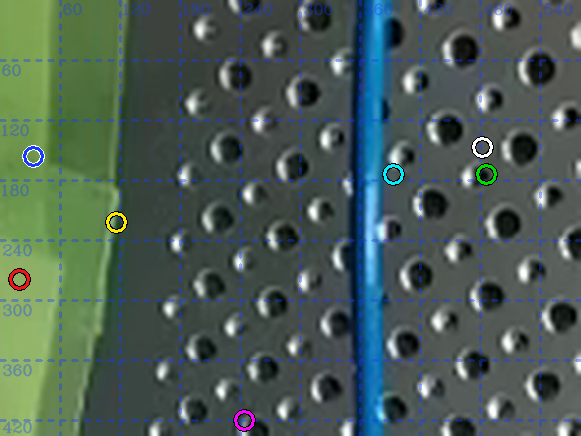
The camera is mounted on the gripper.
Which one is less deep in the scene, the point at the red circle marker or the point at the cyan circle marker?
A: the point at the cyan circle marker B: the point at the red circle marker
A
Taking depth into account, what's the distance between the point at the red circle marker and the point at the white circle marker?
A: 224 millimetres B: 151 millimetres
B
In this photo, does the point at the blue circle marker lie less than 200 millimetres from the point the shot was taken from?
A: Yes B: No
B
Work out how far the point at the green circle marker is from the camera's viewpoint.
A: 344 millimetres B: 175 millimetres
A
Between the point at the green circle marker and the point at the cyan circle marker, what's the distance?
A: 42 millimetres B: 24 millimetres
B
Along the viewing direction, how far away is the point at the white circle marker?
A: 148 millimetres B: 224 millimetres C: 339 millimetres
C
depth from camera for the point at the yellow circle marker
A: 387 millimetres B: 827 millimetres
A
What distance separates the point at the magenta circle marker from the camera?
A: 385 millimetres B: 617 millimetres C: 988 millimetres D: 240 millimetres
A
